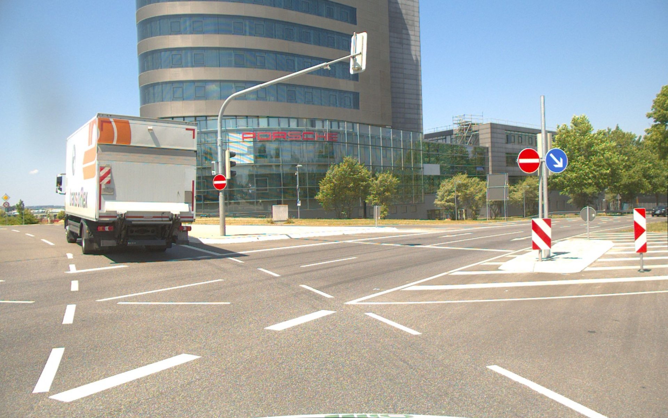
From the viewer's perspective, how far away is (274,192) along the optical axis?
54.8 meters

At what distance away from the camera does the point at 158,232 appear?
48.9ft

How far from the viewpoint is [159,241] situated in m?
14.9

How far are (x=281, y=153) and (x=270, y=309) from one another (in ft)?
155

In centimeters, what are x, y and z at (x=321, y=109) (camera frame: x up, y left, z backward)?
(1140, 224, -6974)

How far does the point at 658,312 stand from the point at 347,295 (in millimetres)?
4837

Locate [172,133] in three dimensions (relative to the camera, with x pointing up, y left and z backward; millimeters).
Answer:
(1779, 4343, -14556)

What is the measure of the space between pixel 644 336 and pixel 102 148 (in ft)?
39.4

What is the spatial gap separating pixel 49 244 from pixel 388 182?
3859 cm

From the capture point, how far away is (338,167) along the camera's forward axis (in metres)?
51.5

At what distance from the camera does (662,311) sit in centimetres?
825

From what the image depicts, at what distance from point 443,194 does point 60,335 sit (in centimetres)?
6392

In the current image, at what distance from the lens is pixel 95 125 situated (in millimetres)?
14337

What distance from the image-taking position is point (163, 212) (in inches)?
566

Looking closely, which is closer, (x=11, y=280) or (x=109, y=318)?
(x=109, y=318)

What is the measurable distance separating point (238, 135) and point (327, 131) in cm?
907

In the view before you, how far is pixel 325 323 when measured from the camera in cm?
759

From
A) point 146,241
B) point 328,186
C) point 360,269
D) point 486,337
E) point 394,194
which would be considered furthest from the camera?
point 394,194

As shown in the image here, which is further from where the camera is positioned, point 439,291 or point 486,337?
point 439,291

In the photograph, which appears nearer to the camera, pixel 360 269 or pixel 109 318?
pixel 109 318

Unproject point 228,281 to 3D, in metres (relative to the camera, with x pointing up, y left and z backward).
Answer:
(-1.49, 2.28, -11.55)

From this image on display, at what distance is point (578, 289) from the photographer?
34.4 ft

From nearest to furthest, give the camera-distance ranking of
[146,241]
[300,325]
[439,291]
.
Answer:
[300,325]
[439,291]
[146,241]
